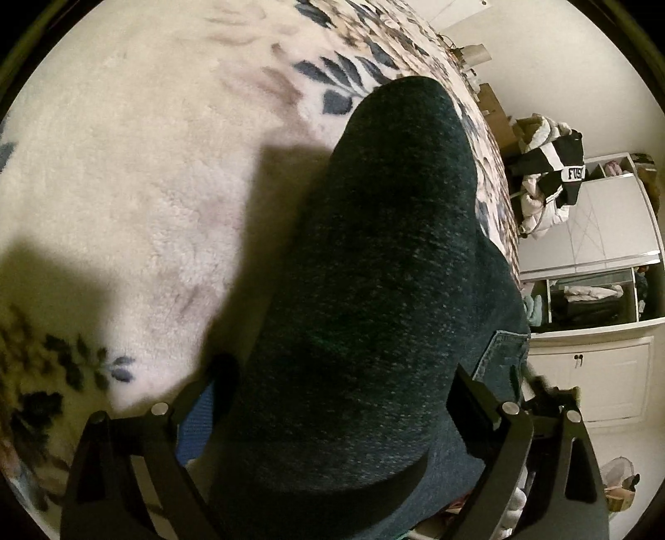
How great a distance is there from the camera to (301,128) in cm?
9.5

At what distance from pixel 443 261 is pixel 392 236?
1.5cm

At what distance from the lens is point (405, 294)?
62 mm

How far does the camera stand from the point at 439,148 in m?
0.064

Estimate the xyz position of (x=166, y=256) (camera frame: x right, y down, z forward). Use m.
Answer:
(-0.052, -0.008, 0.065)

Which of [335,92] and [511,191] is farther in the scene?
[511,191]

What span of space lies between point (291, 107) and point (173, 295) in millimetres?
90

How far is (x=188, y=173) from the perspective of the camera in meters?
0.067

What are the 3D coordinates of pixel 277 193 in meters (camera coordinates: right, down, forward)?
(-0.022, -0.033, 0.090)

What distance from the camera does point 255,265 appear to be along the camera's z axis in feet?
0.286

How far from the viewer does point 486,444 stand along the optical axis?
0.059 meters

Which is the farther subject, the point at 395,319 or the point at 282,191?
the point at 282,191

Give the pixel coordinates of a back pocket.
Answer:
(503, 357)

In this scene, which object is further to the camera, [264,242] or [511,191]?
[511,191]

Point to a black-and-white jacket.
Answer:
[553, 175]

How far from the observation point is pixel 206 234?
0.073 metres

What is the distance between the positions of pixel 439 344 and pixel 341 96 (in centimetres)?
13.3

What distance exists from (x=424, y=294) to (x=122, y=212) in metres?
0.091

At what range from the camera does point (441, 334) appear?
0.063 m
